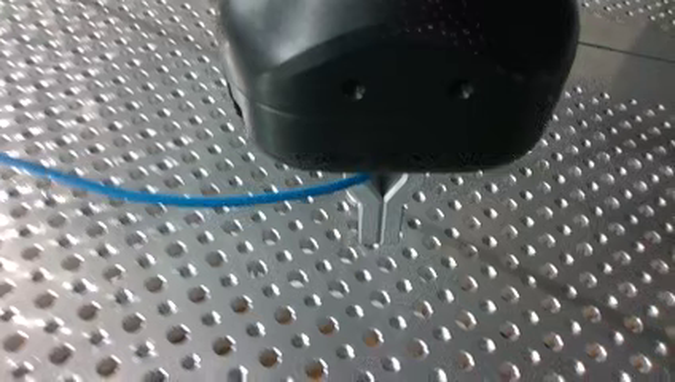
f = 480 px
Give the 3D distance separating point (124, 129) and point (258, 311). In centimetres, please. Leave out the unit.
14.2
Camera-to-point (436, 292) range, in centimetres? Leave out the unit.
22.9
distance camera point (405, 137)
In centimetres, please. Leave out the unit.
8.7
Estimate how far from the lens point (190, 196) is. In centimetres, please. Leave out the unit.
25.2
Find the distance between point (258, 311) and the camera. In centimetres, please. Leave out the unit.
21.4
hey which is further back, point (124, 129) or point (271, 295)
point (124, 129)
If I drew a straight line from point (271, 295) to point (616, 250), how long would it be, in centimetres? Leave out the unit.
18.2
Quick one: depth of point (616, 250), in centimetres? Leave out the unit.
25.7
